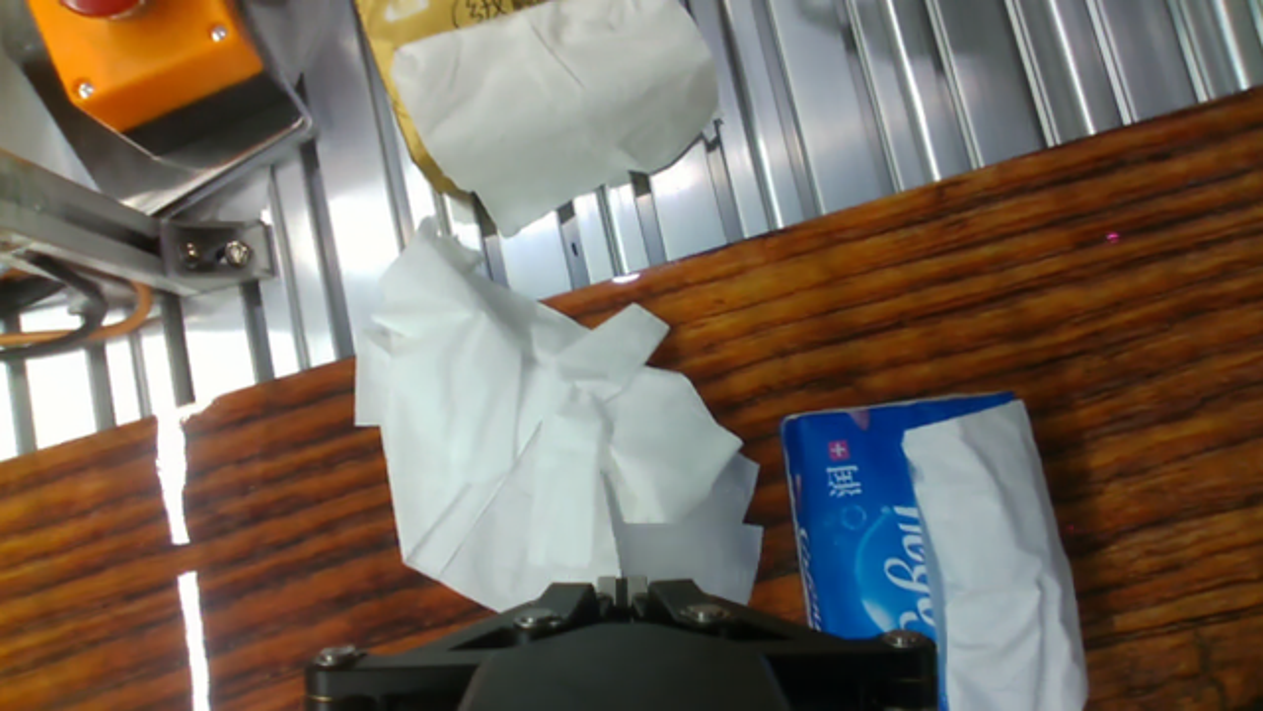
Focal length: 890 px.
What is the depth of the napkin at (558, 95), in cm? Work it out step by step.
Actual size ≈ 12.7 cm
Endpoints: (431, 151), (699, 34)
Apparent size = √((699 - 431)² + (151 - 34)²) = 292 px
Distance = focal length · actual size / apparent size = 890 · 12.7 / 292 = 38.7 cm
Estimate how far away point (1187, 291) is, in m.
0.426
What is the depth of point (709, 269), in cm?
43.3
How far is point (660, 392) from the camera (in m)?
0.402
